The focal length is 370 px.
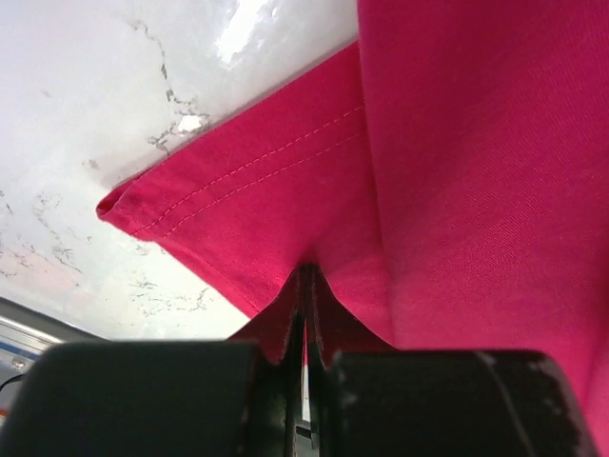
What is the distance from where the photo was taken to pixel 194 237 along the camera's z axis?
0.140m

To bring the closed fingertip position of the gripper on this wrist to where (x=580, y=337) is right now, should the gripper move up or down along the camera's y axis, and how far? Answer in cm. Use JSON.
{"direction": "down", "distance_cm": 2.2}

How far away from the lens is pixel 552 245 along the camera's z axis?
110mm

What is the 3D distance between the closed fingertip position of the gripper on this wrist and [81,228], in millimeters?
98

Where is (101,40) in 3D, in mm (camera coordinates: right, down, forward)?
(-53, -48, 93)

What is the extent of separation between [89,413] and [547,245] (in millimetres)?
121

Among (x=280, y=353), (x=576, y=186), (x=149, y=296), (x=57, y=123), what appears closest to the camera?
(x=280, y=353)

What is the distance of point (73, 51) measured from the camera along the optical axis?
0.318ft

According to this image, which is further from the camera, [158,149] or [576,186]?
[158,149]

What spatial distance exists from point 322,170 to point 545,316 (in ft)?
0.328

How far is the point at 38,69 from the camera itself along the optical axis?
103 mm

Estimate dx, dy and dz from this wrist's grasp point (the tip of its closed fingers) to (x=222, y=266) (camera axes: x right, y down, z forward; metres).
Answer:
(-0.034, -0.004, 0.002)

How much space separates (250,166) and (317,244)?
0.121ft

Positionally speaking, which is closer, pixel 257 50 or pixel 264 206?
pixel 257 50

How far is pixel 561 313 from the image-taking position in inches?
5.20

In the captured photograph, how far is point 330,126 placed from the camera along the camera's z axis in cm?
9.8

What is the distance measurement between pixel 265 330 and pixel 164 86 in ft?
0.228

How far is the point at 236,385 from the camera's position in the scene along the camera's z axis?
0.032 meters

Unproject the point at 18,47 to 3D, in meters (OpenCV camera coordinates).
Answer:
(-0.078, -0.049, 0.099)

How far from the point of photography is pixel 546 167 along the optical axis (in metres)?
0.093

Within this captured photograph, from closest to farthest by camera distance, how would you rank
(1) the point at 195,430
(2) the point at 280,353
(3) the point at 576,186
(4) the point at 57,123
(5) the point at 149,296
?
(1) the point at 195,430 → (2) the point at 280,353 → (3) the point at 576,186 → (4) the point at 57,123 → (5) the point at 149,296

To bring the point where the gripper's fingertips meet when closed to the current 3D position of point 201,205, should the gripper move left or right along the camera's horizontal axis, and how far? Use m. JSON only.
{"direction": "left", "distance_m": 0.036}

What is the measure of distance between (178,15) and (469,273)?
114 mm

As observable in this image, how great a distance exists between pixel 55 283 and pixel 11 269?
0.94 inches

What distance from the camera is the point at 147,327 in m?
0.224

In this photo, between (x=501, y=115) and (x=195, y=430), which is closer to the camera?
(x=195, y=430)

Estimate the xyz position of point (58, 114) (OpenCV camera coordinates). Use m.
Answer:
(-0.077, -0.035, 0.113)
